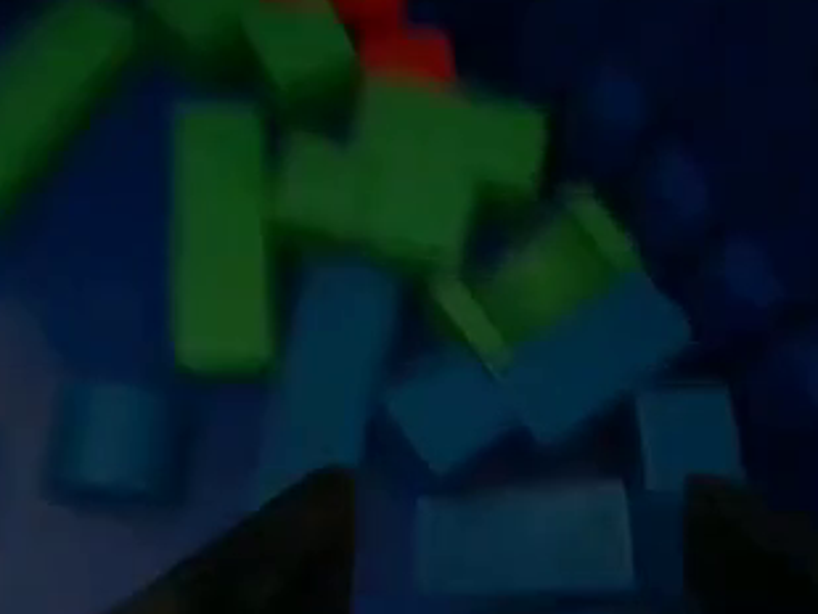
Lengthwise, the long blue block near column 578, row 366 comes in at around 5 cm.
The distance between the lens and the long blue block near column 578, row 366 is 24 cm.
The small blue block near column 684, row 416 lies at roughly 23 cm from the camera.
